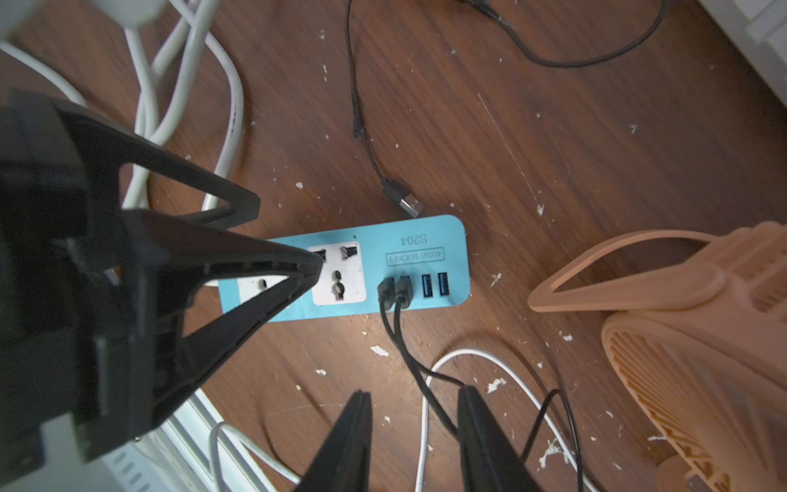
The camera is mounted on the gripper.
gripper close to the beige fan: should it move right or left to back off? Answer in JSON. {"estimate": "left"}
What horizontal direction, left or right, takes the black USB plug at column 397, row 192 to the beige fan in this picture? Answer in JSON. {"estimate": "right"}
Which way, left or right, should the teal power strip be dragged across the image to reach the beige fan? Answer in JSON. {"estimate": "right"}
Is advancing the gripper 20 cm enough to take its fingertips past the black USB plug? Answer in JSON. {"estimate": true}
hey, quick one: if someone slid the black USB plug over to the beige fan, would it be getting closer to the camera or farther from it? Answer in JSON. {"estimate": "closer"}
